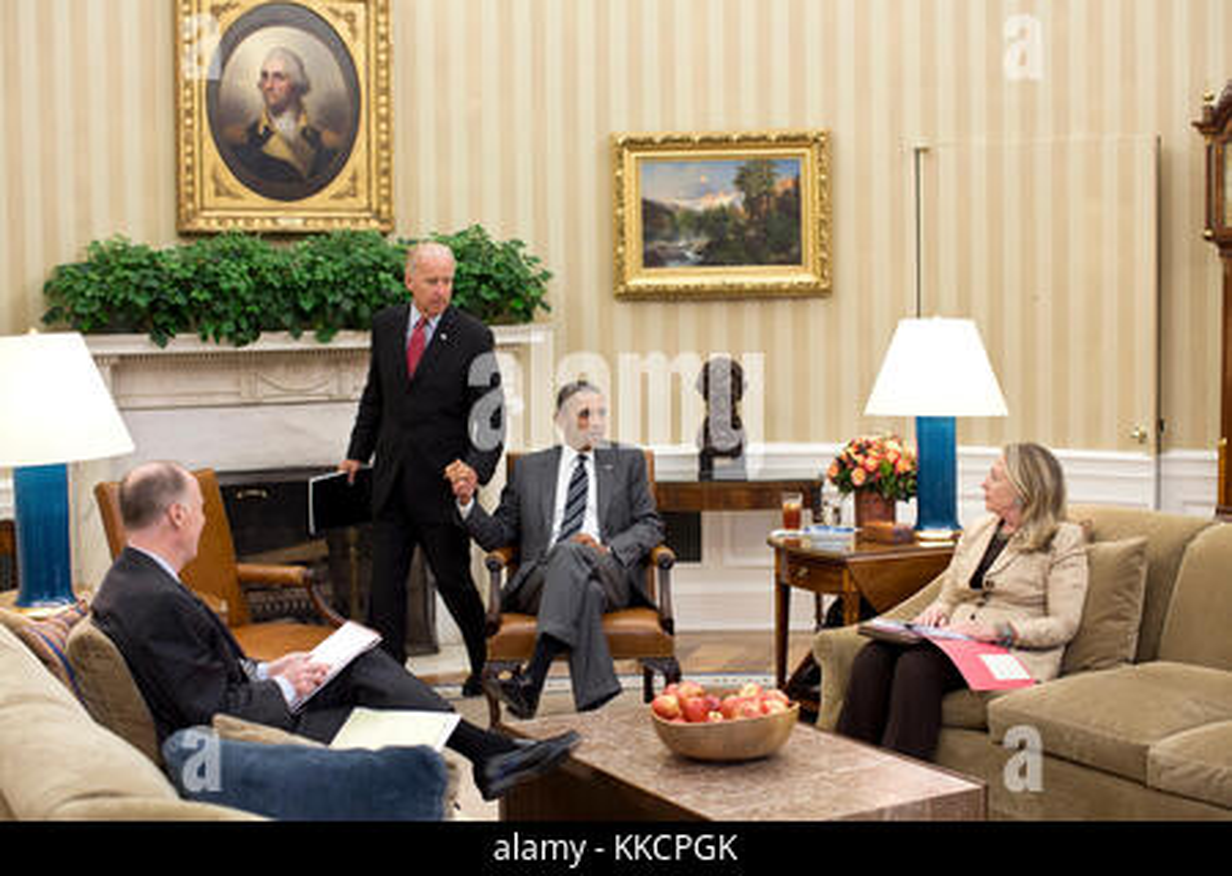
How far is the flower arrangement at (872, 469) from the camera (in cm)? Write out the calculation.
Opposite edges: (827, 469), (917, 469)
Actual span ≈ 34.2 cm
Span in pixels = 917 - 827 = 90 px
Focal length ≈ 1570 px
Distance from the camera = focal length · actual span / span in pixels = 1570 · 34.2 / 90 = 596.6 cm
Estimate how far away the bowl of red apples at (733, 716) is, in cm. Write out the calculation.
Opposite edges: (650, 715), (797, 721)
Actual span ≈ 35.6 cm
Span in pixels = √((797 - 650)² + (721 - 715)²) = 147 px
Distance from the camera = focal length · actual span / span in pixels = 1570 · 35.6 / 147 = 380.2 cm
